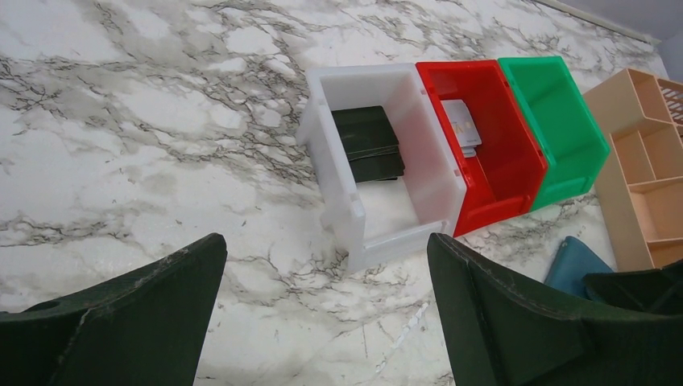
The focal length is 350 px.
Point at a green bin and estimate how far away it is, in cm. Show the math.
Position in the image: (564, 137)
Endpoints: (544, 57), (574, 196)
Apparent span = √((574 - 544)² + (196 - 57)²) = 142 px
Real span ≈ 18.1 cm
Depth = focal length · real span / apparent span = 350 · 18.1 / 142 = 44.6 cm
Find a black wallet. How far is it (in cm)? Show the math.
Position in the image: (368, 143)
Endpoints: (358, 108), (383, 180)
Apparent span = √((383 - 358)² + (180 - 108)²) = 76 px
Real span ≈ 8.4 cm
Depth = focal length · real span / apparent span = 350 · 8.4 / 76 = 38.7 cm
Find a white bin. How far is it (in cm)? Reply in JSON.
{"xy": [435, 173], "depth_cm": 34.6}
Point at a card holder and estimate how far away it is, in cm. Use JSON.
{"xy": [573, 265], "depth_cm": 43.5}
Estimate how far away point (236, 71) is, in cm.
37.1
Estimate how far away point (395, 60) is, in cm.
45.9
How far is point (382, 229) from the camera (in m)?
0.369
